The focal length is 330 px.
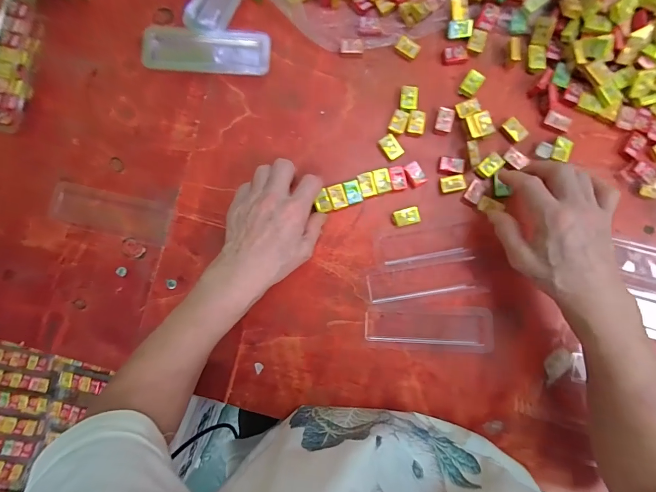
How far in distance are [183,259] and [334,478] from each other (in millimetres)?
255

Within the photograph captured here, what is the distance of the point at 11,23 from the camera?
35.4 cm

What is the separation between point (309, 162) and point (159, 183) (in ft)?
0.560

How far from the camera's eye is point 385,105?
37.0cm

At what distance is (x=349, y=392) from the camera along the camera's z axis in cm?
35.4

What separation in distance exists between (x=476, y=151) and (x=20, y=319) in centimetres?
54.1

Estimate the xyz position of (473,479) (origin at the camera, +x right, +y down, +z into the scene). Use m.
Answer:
(0.123, 0.197, 0.276)

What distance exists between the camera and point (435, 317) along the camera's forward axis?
0.349 metres

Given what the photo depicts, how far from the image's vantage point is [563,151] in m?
0.355

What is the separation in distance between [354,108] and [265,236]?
18.6 centimetres

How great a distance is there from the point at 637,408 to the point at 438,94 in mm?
339

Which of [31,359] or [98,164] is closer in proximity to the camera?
[98,164]

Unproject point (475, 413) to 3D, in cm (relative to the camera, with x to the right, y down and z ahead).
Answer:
(15.6, 17.7, 34.6)

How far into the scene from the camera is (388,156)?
0.359 metres

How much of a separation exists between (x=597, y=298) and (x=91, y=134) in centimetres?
52.8

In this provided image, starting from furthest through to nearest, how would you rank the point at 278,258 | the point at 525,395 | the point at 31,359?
the point at 31,359, the point at 525,395, the point at 278,258

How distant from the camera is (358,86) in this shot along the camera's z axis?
0.370 metres

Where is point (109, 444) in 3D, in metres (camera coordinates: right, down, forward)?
(-0.148, 0.135, 0.223)

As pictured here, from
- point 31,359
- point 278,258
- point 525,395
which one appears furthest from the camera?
point 31,359

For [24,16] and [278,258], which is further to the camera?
[24,16]

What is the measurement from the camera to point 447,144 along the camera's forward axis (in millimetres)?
363

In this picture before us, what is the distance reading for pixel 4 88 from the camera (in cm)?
35.6
